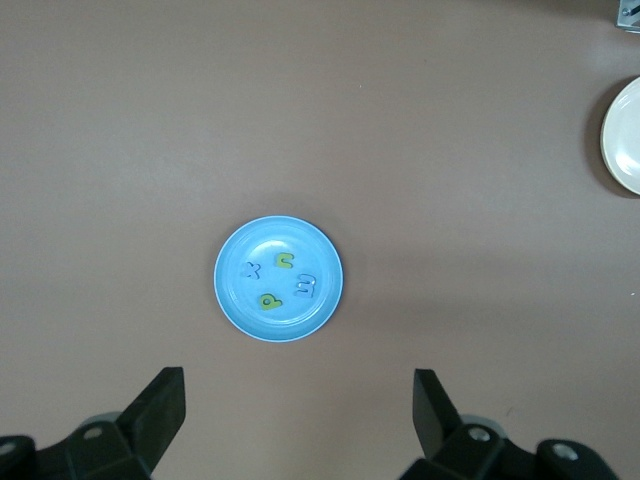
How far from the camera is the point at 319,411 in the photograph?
65.0 cm

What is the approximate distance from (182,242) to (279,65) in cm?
31.7

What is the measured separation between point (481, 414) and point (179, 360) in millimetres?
519

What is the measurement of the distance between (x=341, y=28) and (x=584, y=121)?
42.3cm

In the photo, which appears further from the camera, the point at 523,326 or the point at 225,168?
the point at 523,326

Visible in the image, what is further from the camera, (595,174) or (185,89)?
(595,174)

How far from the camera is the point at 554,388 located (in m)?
0.67

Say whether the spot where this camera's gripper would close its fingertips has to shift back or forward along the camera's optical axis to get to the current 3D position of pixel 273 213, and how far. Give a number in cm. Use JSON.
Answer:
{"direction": "forward", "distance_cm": 45.5}

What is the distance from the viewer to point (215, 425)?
0.64 metres

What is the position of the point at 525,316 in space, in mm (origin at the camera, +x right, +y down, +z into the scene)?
(342, 122, 652)

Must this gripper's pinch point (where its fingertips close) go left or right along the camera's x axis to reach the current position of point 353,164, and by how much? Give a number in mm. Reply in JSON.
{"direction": "right", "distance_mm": 59}

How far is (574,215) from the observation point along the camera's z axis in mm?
641

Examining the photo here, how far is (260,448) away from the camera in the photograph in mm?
650

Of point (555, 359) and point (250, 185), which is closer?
point (250, 185)

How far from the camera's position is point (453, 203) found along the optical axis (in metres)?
0.63

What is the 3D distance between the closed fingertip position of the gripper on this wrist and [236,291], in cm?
47.4

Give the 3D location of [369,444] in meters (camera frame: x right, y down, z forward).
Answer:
(0.079, 0.342, 0.659)

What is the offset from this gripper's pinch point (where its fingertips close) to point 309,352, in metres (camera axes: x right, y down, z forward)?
(-0.012, 0.117, 0.476)

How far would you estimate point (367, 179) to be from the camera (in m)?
0.62

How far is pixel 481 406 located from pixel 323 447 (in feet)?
0.92

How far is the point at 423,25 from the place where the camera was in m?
0.60

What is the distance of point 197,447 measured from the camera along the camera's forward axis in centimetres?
64.6

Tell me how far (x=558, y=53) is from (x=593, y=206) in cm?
25.6

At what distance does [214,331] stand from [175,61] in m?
0.43

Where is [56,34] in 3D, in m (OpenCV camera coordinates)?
(-0.403, -0.317, 0.582)
